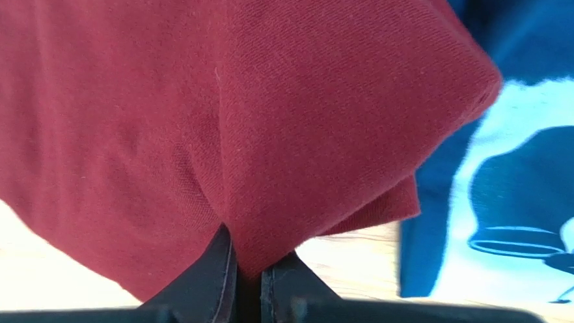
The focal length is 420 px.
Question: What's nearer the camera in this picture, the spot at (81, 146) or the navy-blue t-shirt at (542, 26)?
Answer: navy-blue t-shirt at (542, 26)

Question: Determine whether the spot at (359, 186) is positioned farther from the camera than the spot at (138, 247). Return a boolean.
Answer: False

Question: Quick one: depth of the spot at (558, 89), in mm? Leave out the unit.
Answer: 191

